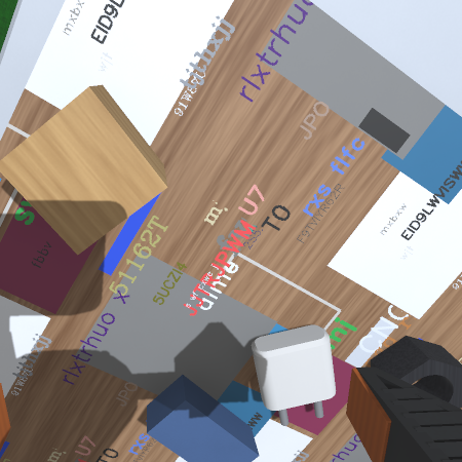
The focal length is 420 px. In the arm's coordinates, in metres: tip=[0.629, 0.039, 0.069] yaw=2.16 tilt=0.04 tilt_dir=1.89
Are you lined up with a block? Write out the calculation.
Block: at (200, 430)
Spot straight below the gripper: (165, 262)
Error right in the image ~ 0.013 m
Error up in the image ~ -0.085 m
Image right, in the arm's axes = (cos(yaw), sin(yaw)) = (cos(2.16), sin(2.16)) = (-0.556, 0.831)
Image up, in the arm's axes = (-sin(yaw), cos(yaw)) = (-0.831, -0.556)
Move = error right * image right + error up * image up = 0.013 * (-0.556, 0.831) + (-0.085) * (-0.831, -0.556) = (0.063, 0.058) m
Target = tip + move = (0.629, 0.039) + (0.063, 0.058) = (0.692, 0.097) m
Distance to move = sqrt(0.063**2 + 0.058**2) = 0.086 m
Lined up (within 0.02 m)? 0.086 >= 0.02, so no
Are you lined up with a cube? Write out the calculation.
Cube: at (85, 168)
Spot straight below the gripper: (165, 262)
Error right in the image ~ -0.027 m
Error up in the image ~ 0.053 m
Image right, in the arm's axes = (cos(yaw), sin(yaw)) = (cos(2.16), sin(2.16)) = (-0.556, 0.831)
Image up, in the arm's axes = (-sin(yaw), cos(yaw)) = (-0.831, -0.556)
Move = error right * image right + error up * image up = -0.027 * (-0.556, 0.831) + 0.053 * (-0.831, -0.556) = (-0.029, -0.052) m
Target = tip + move = (0.629, 0.039) + (-0.029, -0.052) = (0.600, -0.013) m
Distance to move = sqrt((-0.029)**2 + (-0.052)**2) = 0.060 m
Lined up (within 0.02 m)? 0.060 >= 0.02, so no
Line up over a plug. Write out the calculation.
Plug: at (295, 370)
Spot straight below the gripper: (165, 262)
Error right in the image ~ 0.060 m
Error up in the image ~ -0.053 m
Image right, in the arm's axes = (cos(yaw), sin(yaw)) = (cos(2.16), sin(2.16)) = (-0.556, 0.831)
Image up, in the arm's axes = (-sin(yaw), cos(yaw)) = (-0.831, -0.556)
Move = error right * image right + error up * image up = 0.060 * (-0.556, 0.831) + (-0.053) * (-0.831, -0.556) = (0.011, 0.079) m
Target = tip + move = (0.629, 0.039) + (0.011, 0.079) = (0.640, 0.118) m
Distance to move = sqrt(0.011**2 + 0.079**2) = 0.080 m
Lined up before the move (within 0.02 m)? 0.080 >= 0.02, so no
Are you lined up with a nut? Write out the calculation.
Nut: at (424, 361)
Spot straight below the gripper: (165, 262)
Error right in the image ~ 0.122 m
Error up in the image ~ -0.050 m
Image right, in the arm's axes = (cos(yaw), sin(yaw)) = (cos(2.16), sin(2.16)) = (-0.556, 0.831)
Image up, in the arm's axes = (-sin(yaw), cos(yaw)) = (-0.831, -0.556)
Move = error right * image right + error up * image up = 0.122 * (-0.556, 0.831) + (-0.050) * (-0.831, -0.556) = (-0.026, 0.129) m
Target = tip + move = (0.629, 0.039) + (-0.026, 0.129) = (0.603, 0.168) m
Distance to move = sqrt((-0.026)**2 + 0.129**2) = 0.132 m
Lined up (within 0.02 m)? 0.132 >= 0.02, so no
